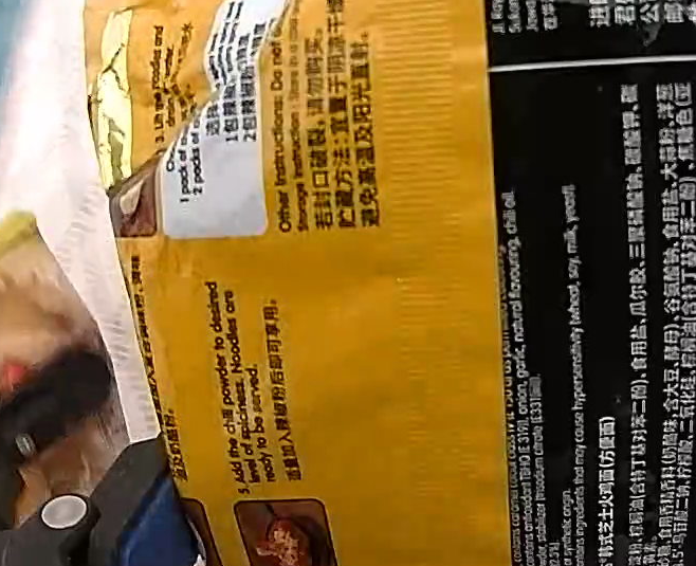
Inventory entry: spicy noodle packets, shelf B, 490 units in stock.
Q1. Measure the straight-line distance from the instant noodle packet seen at (458,309) to the surface at (422,87).
A1. Roughly 2.5 cm in a straight line.

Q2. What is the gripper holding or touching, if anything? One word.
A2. Packet

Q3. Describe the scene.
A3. A yellow and black packet printed in English and Chinese fills most of the view, turned so its text runs sideways. Its yellow part shows cooking and storage instructions with small food pictures, and its black part has white ingredient text. Dark gripper parts, one with a blue section, show at the left over a blurry background.

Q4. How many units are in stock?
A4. There are 490 units in stock.

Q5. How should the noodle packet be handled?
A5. Grip it gently by an edge so the wrapper doesn't tear and the noodles don't get crushed.

Q6. What's the camera depth reading for the surface at (475,402)?
A6. Depth: 7.5 cm.

